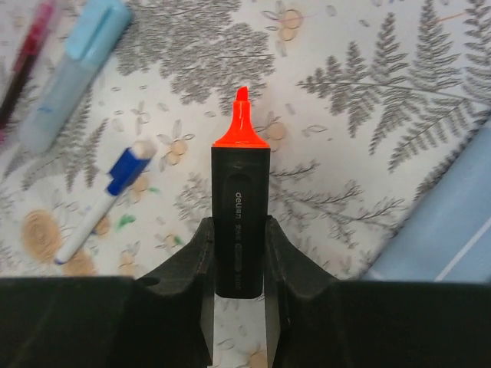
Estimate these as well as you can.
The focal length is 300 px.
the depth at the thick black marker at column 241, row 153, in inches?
Roughly 5.1 inches
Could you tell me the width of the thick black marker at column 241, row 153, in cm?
Roughly 2.5 centimeters
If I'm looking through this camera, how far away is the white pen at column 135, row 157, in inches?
Roughly 7.1 inches
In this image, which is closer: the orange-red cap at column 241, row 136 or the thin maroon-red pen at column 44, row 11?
The orange-red cap
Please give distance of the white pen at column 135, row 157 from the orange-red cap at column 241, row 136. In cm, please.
Roughly 7.8 centimeters
